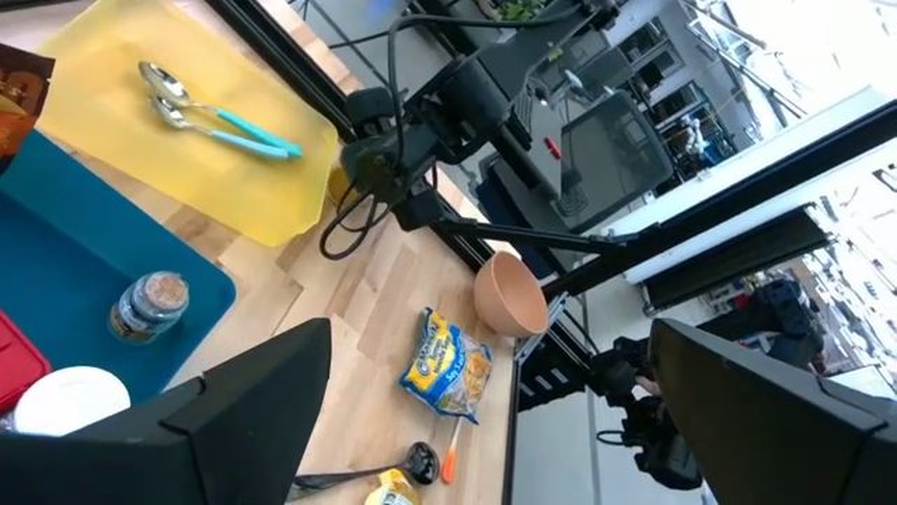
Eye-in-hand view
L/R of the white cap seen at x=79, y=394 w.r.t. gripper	left
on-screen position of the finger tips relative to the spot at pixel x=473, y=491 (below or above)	above
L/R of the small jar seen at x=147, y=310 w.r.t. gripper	left
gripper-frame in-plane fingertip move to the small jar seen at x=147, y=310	left: 22.9 cm / down: 9.1 cm
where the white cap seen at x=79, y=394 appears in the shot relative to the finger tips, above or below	below
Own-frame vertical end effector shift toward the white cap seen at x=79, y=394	down
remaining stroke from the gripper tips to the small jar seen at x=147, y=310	19.3 cm
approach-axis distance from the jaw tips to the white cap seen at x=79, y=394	9.0 cm
